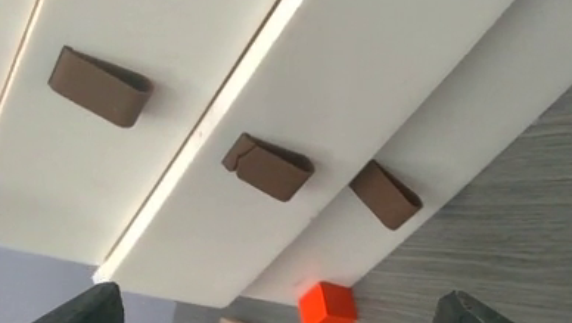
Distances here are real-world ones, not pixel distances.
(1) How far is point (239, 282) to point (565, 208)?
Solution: The distance is about 0.174 m.
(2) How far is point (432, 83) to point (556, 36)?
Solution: The distance is about 0.062 m.
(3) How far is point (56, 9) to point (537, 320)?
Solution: The distance is about 0.240 m.
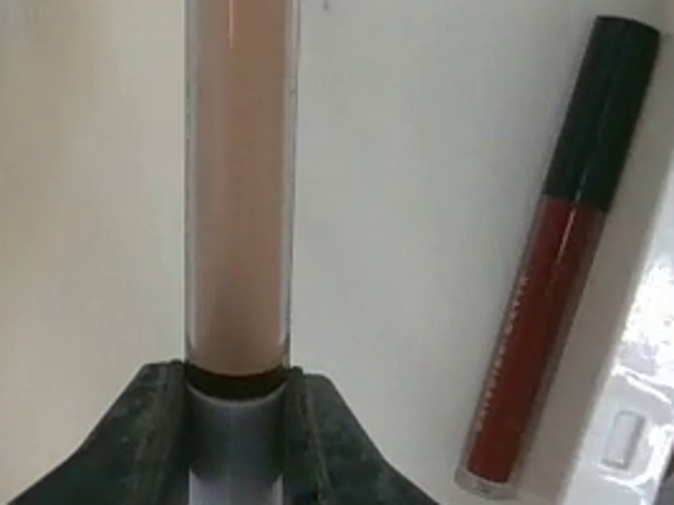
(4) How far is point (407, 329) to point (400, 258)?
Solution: The distance is about 0.016 m.
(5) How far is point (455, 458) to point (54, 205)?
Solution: The distance is about 0.109 m.
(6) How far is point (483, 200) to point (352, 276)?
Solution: The distance is about 0.033 m.
